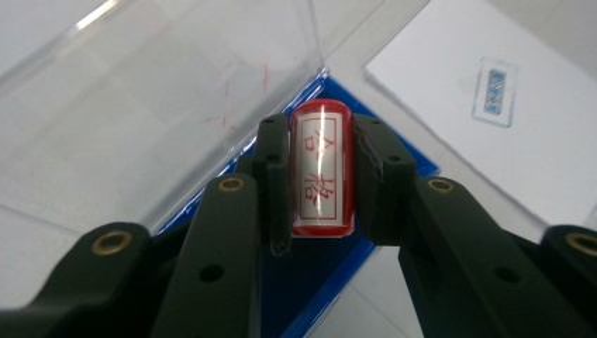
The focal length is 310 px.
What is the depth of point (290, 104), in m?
0.17
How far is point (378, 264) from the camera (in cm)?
16.3
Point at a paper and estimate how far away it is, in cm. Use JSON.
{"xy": [496, 92], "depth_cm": 19.0}
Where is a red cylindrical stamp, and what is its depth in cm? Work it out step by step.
Location: (321, 117)
Edge pixels: (321, 99), (321, 235)
Size in pixels = 235 - 99 = 136 px
Physical size ≈ 4.7 cm
Distance from the camera = focal length · physical size / size in pixels = 310 · 4.7 / 136 = 10.7 cm
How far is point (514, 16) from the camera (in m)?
0.21
